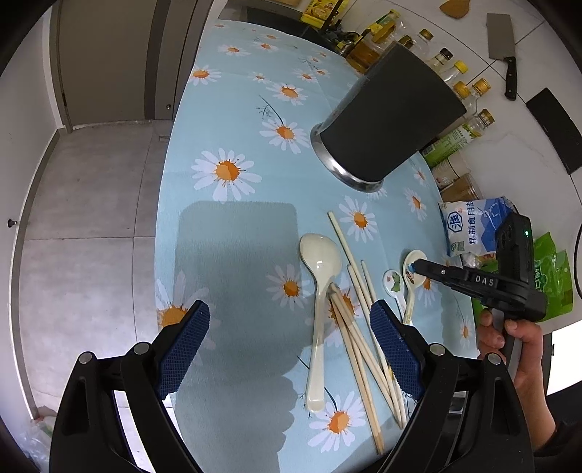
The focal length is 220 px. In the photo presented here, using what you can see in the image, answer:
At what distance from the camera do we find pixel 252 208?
0.615 feet

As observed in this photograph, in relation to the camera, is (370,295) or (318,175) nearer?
(370,295)

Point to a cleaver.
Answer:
(504, 44)

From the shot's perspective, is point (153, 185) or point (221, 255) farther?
point (153, 185)

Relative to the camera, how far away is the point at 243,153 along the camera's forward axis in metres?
0.20

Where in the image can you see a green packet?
(553, 277)

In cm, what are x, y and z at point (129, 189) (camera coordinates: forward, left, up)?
(93.2, 85.9, 28.4)

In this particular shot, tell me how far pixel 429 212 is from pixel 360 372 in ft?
0.96

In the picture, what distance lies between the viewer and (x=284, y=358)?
0.504ft

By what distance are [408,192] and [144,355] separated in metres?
0.38

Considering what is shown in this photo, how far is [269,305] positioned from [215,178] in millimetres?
116

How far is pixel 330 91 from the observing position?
0.35 meters

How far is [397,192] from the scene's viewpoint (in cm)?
30.5

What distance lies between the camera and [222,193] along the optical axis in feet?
0.59

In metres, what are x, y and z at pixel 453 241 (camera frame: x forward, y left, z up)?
(0.325, -0.287, 0.003)

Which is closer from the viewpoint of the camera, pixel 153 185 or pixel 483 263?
pixel 483 263

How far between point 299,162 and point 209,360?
20.6cm

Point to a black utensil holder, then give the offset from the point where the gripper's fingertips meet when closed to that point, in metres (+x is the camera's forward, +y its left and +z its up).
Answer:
[389,120], offset (0.049, -0.094, 0.154)

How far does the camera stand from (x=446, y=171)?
1.187 ft

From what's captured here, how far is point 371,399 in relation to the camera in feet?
0.54

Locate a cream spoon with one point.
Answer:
[318, 291]
